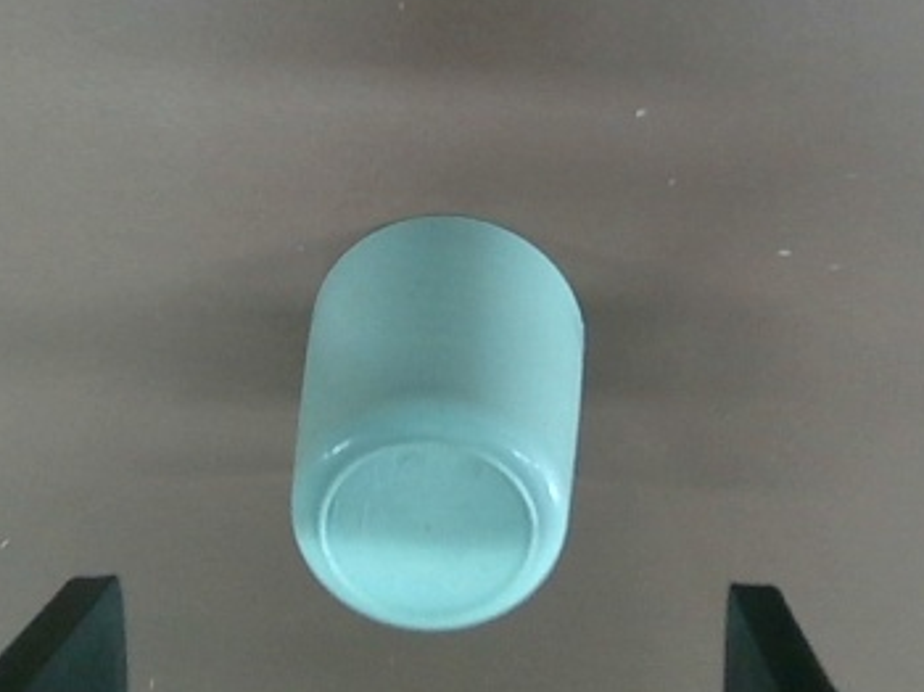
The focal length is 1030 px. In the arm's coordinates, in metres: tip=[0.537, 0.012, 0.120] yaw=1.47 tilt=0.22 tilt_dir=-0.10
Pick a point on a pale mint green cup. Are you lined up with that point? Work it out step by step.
Pale mint green cup: at (447, 336)
Going straight down, the gripper lands at: (445, 484)
Error right in the picture ~ -0.001 m
Error up in the picture ~ 0.017 m
Picture right, in the arm's axes = (cos(yaw), sin(yaw)) = (cos(1.47), sin(1.47)) = (0.101, 0.995)
Picture up, in the arm's axes = (-sin(yaw), cos(yaw)) = (-0.995, 0.101)
Move = error right * picture right + error up * picture up = -0.001 * (0.101, 0.995) + 0.017 * (-0.995, 0.101) = (-0.017, 0.001) m
Target = tip + move = (0.537, 0.012) + (-0.017, 0.001) = (0.520, 0.013) m
Length of the move = sqrt((-0.017)**2 + 0.001**2) = 0.017 m
Lined up (within 0.02 m)? 0.017 < 0.02, so yes
